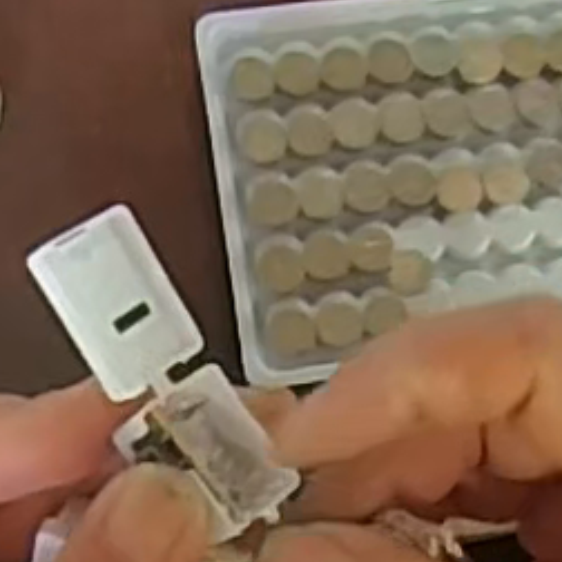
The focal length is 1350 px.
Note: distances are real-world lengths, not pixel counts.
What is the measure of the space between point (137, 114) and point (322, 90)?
4.9 centimetres

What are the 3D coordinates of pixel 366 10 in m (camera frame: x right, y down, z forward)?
(0.022, -0.069, 0.348)

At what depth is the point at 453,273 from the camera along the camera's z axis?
337mm

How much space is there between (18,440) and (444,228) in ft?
0.480

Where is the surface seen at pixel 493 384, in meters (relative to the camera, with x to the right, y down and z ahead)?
(0.032, 0.015, 0.198)

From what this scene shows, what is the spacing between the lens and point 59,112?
1.149 feet

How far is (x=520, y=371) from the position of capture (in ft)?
0.648

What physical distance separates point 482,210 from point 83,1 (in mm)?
117

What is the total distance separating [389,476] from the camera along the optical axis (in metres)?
0.225

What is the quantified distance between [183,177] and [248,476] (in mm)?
136

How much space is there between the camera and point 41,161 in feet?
1.141

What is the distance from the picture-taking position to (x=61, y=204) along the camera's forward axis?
13.64 inches

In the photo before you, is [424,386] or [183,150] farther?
[183,150]

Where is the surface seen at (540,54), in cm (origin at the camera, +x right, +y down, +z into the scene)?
(6.6, -5.7, 33.9)

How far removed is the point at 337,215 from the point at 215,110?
0.130 feet

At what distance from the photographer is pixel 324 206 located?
335 mm

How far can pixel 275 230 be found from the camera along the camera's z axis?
1.097ft

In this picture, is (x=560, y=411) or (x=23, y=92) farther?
(x=23, y=92)

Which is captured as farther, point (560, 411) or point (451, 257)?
point (451, 257)

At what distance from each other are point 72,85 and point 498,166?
110 mm

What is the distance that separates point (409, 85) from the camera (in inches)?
13.38
